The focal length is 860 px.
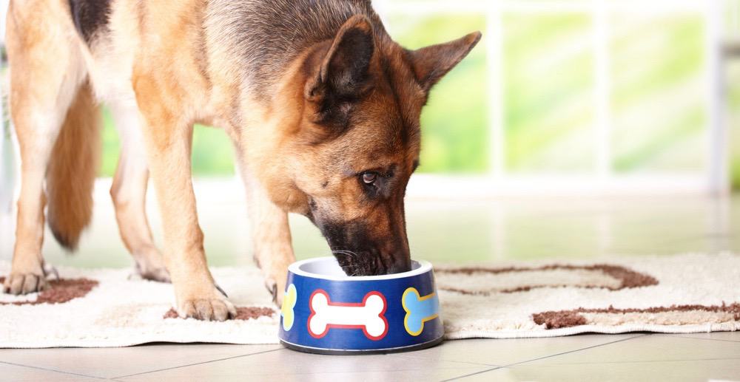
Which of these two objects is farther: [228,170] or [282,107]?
[228,170]

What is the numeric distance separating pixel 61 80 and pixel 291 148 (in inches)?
51.1

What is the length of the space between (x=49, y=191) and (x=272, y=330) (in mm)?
1559

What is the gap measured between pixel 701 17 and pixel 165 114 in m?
8.53

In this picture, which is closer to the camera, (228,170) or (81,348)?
(81,348)

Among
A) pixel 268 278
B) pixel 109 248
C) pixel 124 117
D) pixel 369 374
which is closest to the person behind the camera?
pixel 369 374

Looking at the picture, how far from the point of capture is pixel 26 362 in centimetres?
198

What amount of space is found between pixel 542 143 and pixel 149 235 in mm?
6763

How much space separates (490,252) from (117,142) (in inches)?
73.0

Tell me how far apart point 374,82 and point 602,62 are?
314 inches

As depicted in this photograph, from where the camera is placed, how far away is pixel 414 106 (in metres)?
2.29

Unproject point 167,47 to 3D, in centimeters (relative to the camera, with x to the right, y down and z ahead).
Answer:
(-62, -44, 262)

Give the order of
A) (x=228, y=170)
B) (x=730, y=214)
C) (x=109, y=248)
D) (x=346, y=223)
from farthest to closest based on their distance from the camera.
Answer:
(x=228, y=170) → (x=730, y=214) → (x=109, y=248) → (x=346, y=223)

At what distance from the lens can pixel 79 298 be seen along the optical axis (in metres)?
2.81

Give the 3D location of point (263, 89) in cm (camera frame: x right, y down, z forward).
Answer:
(-30, -29, 242)

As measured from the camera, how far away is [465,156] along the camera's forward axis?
31.1ft

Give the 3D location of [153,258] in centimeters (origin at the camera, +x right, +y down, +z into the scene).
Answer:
(-84, 26, 332)

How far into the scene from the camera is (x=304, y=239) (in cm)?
522

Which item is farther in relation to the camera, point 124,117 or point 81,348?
point 124,117

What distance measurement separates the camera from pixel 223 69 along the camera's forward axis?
2.54 meters

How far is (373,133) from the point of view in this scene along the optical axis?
7.10ft

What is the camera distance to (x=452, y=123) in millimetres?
9516

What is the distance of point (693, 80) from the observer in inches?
386
